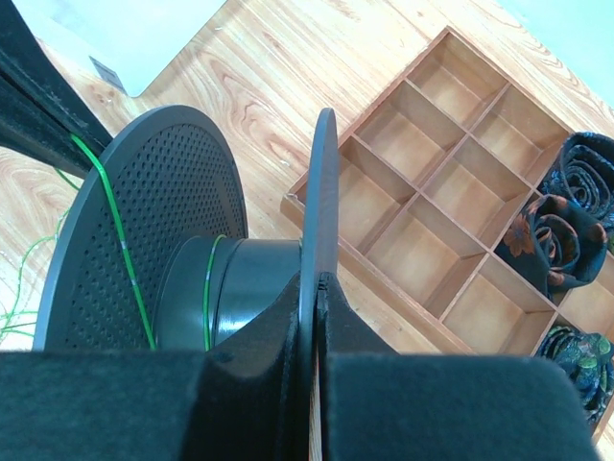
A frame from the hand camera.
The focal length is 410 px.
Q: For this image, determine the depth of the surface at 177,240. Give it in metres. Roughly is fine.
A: Depth: 0.17 metres.
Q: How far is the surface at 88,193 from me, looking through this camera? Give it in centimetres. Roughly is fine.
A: Approximately 12 centimetres.
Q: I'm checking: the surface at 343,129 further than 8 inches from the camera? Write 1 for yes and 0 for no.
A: 1
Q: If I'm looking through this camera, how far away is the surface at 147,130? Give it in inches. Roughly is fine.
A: It's 6 inches away.
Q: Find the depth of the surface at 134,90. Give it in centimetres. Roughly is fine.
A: The surface at 134,90 sits about 41 centimetres away.
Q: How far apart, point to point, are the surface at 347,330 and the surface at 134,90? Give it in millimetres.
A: About 398 millimetres apart.
